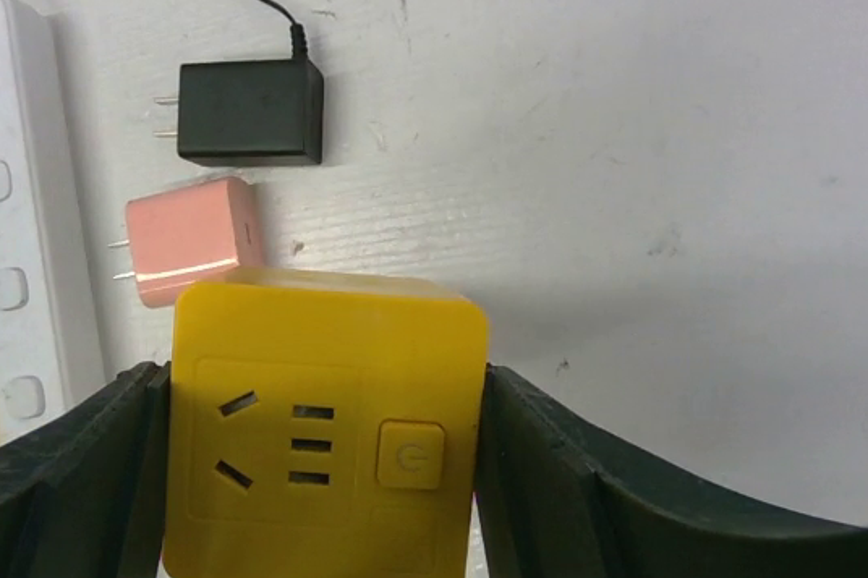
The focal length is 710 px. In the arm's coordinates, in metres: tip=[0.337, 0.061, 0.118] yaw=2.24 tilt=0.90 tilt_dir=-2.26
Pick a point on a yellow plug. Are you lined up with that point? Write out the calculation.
Yellow plug: at (321, 454)
Going straight down, the gripper lands at: (320, 376)
Gap right in the image: about 0.005 m
Gap up in the image: about -0.012 m
Image right, in the arm's axes = (cos(yaw), sin(yaw)) = (cos(2.24), sin(2.24)) = (-0.620, 0.784)
Image up, in the arm's axes = (-sin(yaw), cos(yaw)) = (-0.784, -0.620)
Move = gap right * image right + gap up * image up = 0.005 * (-0.620, 0.784) + (-0.012) * (-0.784, -0.620) = (0.006, 0.011) m
Target = tip + move = (0.337, 0.061) + (0.006, 0.011) = (0.343, 0.072) m
Distance to move = sqrt(0.006^2 + 0.011^2) = 0.013 m
Lined up (within 0.02 m)? 0.013 < 0.02, so yes
